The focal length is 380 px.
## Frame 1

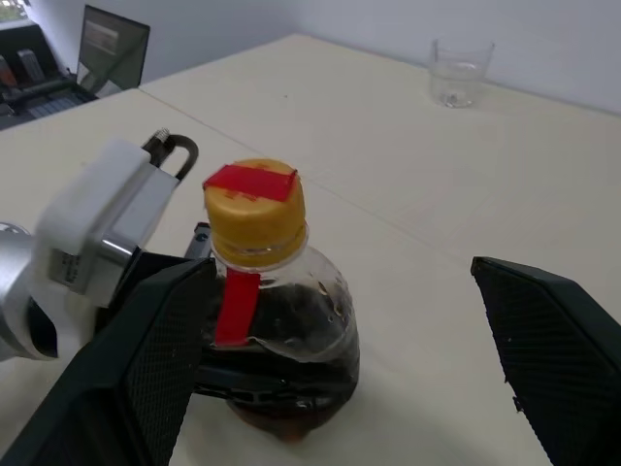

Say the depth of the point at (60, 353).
The camera is 0.155 m from the point at (60, 353).
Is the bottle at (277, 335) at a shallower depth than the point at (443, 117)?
Yes.
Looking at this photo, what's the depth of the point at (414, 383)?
0.246 m from the camera.
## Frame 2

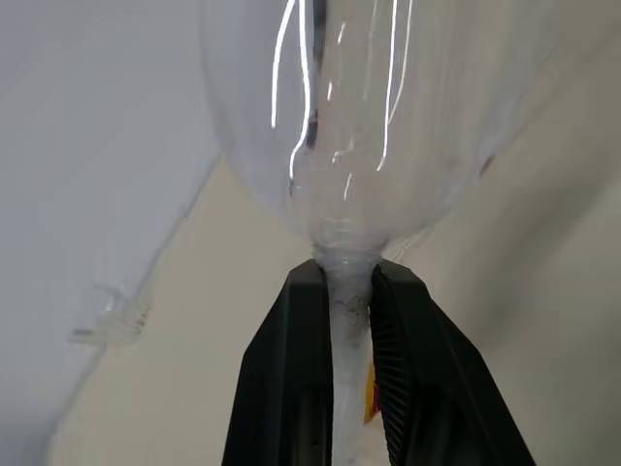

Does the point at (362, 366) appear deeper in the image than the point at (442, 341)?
Yes.
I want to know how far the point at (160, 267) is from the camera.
Approximately 0.538 m.
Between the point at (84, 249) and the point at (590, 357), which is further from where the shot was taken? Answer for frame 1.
That's the point at (84, 249).
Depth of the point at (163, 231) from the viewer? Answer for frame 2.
The camera is 0.577 m from the point at (163, 231).
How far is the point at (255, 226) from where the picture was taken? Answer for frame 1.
Estimated at 0.102 m.
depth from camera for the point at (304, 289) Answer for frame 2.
0.080 m, roughly.
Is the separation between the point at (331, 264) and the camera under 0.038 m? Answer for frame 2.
No.
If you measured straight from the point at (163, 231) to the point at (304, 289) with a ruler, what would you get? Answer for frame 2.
roughly 0.540 m
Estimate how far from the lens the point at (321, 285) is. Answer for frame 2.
Somewhere near 0.081 m.
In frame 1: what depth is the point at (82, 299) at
The point at (82, 299) sits about 0.130 m away.
